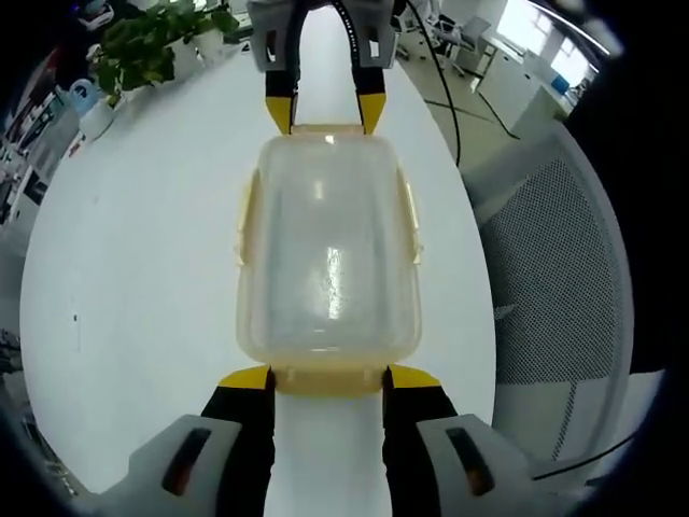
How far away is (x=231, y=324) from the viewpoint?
0.630 ft

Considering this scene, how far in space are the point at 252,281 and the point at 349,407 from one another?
0.141 metres

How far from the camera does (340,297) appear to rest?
0.566 feet

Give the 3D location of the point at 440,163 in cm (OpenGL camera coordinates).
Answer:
(14.1, 13.4, -27.3)

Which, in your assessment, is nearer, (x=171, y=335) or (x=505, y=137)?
(x=171, y=335)

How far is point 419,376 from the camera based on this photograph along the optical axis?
0.307 feet

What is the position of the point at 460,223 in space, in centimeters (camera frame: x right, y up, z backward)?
(14.6, 4.4, -24.5)

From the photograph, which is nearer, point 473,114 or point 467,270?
point 467,270

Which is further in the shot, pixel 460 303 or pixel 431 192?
pixel 431 192

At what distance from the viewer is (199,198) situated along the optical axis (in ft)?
0.755

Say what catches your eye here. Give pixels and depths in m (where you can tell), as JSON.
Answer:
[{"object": "clear plastic food container", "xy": [328, 253]}, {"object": "pale yellow latch", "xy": [328, 379], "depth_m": 0.111}, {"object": "white table", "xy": [140, 280]}, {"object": "leafy green plant", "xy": [145, 44]}]

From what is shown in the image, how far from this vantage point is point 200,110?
0.286 meters

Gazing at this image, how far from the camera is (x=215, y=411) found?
6.2cm

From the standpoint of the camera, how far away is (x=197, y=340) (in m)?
0.184

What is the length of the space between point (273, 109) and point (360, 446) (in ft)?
1.036

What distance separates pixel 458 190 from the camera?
0.261m

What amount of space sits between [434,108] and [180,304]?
2.081 meters

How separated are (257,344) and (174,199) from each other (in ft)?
0.704
